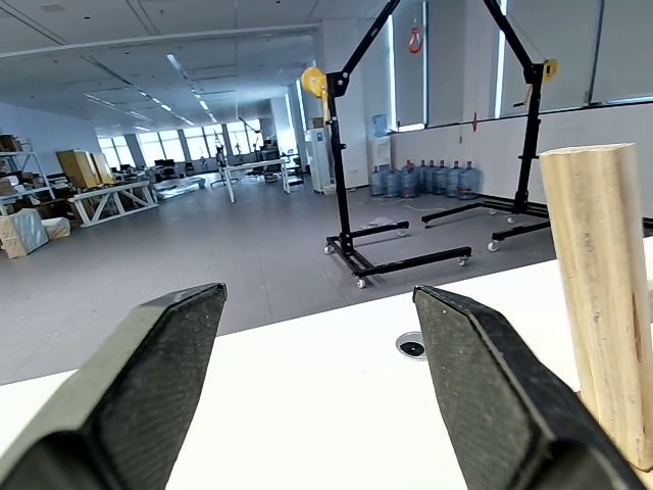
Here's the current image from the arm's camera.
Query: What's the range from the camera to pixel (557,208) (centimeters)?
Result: 15.5 cm
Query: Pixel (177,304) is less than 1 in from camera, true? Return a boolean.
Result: false
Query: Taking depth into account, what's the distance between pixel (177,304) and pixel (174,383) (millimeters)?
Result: 18 mm
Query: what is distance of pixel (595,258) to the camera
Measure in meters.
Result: 0.154 m
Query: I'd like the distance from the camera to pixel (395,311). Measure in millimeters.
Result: 457 mm
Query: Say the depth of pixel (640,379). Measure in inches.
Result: 6.6 in
